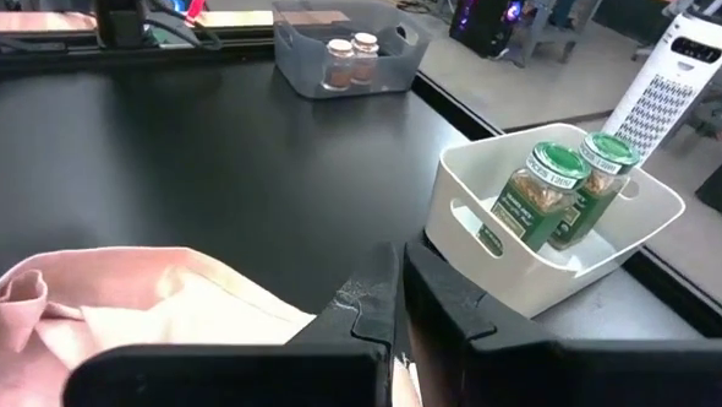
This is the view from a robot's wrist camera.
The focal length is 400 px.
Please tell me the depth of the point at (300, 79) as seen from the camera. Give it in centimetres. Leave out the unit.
50.7
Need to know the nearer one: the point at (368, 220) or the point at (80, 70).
point at (368, 220)
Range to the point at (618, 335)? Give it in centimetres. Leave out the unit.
32.4
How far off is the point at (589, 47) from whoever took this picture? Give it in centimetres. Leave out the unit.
380.9
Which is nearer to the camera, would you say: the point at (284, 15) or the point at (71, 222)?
point at (71, 222)
